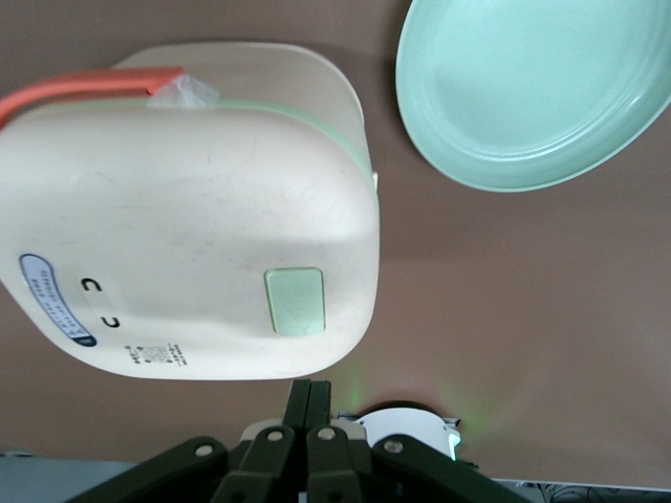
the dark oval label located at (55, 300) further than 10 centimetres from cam Yep.
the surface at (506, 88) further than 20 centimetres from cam Yep.
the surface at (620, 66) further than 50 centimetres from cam Nope.
